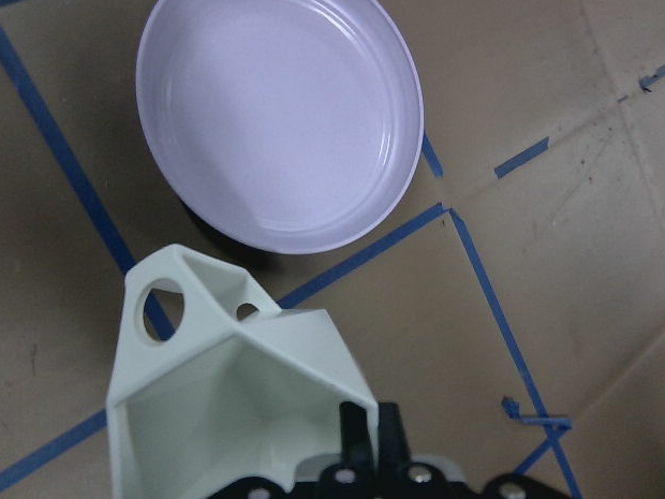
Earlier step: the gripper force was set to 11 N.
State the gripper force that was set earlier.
11 N
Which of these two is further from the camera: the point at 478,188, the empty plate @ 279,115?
The point at 478,188
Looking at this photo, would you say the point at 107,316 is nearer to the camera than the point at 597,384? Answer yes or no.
Yes
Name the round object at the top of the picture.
It is a pale lavender plate or shallow dish.
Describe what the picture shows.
A black gripper is at a pale, open container with round holes, near a round pale dish on a brown surface marked with blue tape.
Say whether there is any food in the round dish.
No, the round dish is empty.
